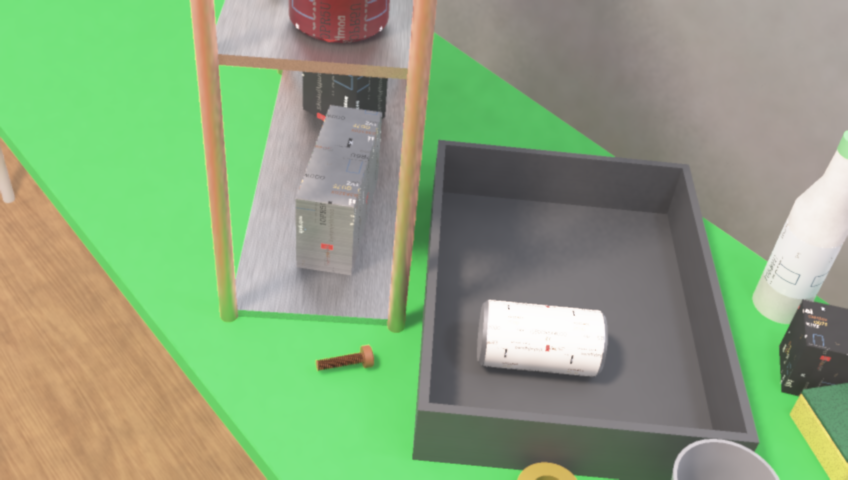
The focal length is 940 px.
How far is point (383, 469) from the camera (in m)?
0.855
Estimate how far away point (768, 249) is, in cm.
139.1
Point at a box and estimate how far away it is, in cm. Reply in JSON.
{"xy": [338, 190], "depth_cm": 97.2}
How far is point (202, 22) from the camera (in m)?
0.737
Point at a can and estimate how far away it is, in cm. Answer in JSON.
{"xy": [542, 338], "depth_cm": 90.8}
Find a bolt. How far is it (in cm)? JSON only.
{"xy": [348, 359], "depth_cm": 92.8}
